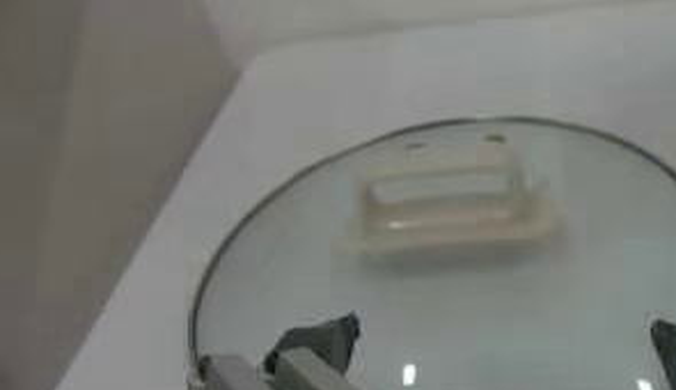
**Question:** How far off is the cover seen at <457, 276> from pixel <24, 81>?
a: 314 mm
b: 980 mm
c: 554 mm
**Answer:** c

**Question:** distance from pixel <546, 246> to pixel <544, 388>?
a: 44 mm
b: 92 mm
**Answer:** b

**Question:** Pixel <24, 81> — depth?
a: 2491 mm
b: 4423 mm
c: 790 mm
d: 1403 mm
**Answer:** c

